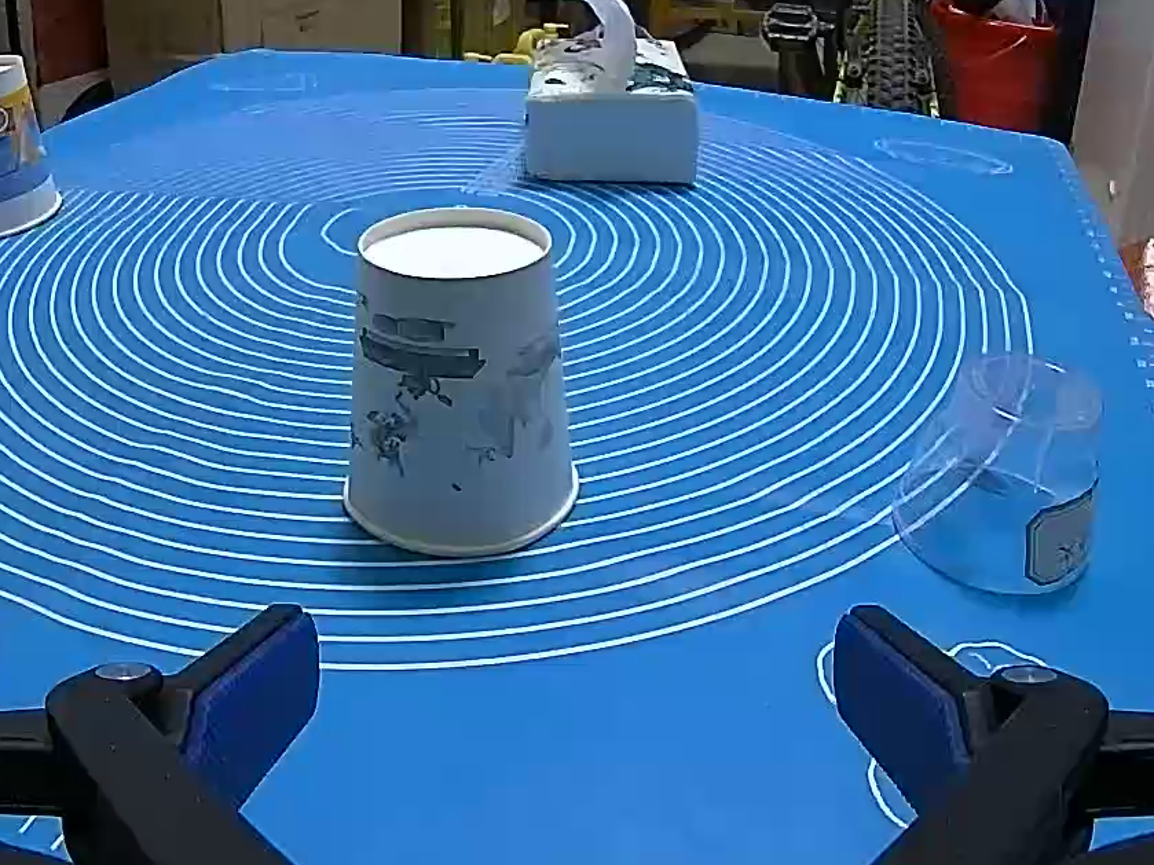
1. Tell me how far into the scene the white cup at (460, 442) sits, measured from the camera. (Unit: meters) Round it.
0.27 m
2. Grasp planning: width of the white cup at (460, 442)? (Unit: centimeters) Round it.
6 cm
